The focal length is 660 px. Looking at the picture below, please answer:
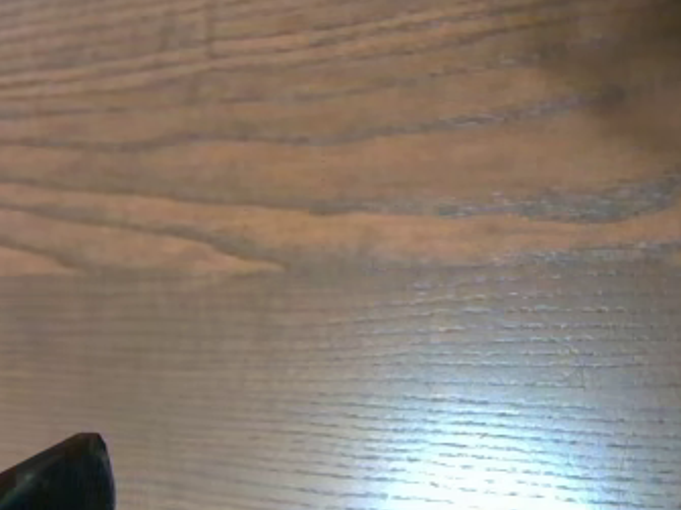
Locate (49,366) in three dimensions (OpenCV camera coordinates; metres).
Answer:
(-0.130, 0.051, 0.320)

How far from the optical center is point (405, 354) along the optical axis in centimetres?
23.2

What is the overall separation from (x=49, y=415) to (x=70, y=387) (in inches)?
0.76

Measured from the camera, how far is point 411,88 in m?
0.228

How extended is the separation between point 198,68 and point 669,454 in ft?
0.732

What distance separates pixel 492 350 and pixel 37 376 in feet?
0.716

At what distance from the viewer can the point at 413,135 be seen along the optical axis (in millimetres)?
228

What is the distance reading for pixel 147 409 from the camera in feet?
0.958

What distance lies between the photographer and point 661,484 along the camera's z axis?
190 millimetres

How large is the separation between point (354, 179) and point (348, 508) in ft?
0.396

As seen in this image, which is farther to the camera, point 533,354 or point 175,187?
point 175,187

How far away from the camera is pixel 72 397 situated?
1.028ft

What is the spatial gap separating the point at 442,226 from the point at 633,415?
0.284 feet

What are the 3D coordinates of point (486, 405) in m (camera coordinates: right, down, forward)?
(0.049, 0.050, 0.217)

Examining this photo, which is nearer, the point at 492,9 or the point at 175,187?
the point at 492,9

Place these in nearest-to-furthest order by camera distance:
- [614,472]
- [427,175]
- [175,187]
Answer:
[614,472], [427,175], [175,187]

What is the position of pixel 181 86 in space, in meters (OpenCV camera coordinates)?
(-0.063, -0.069, 0.278)

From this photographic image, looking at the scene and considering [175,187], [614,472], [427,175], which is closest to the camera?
[614,472]

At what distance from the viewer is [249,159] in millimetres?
263

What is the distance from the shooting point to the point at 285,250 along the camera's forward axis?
25.5 centimetres

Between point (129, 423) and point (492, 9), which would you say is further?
point (129, 423)

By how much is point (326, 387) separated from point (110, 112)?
0.498ft

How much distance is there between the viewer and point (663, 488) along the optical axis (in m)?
0.190
